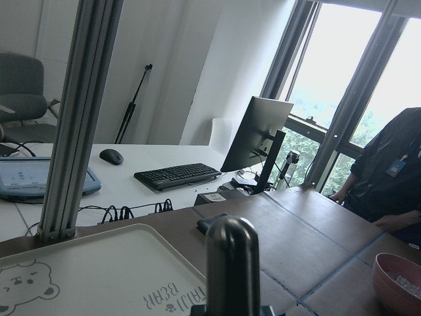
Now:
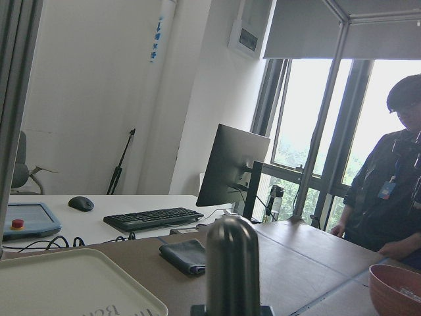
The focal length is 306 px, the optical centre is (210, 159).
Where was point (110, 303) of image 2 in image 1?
[170, 281]
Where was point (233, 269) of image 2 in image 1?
moved
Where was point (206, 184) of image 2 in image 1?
[233, 150]
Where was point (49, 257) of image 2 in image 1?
[112, 233]
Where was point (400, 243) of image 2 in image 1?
[398, 217]
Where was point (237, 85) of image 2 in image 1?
[261, 28]
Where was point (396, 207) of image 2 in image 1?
[401, 184]
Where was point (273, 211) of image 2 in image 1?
[286, 176]
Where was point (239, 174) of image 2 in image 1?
[261, 141]
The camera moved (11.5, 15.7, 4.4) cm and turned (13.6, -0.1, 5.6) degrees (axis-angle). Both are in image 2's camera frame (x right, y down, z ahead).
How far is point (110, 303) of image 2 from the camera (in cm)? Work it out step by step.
Same point in image 1: (170, 281)
Lens distortion: small
Without the rotation = (170, 281) rotated by (-13.6, 0.1, -5.6) degrees = (183, 380)
Disparity in y = 380 - 303 = 77 px
Pixels from centre = 380 - 159 = 221 px
Depth = (focal length * move down - pixels from centre * move ahead) / disparity = (306 * 15.7 - 221 * 4.4) / 77 = (4804.2 - 972.4) / 77 = 3831.8 / 77 = 49.8 cm
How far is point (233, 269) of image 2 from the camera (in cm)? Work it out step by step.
Same point in image 1: it moved, so can't triangulate
Depth ≈ 11.9 cm
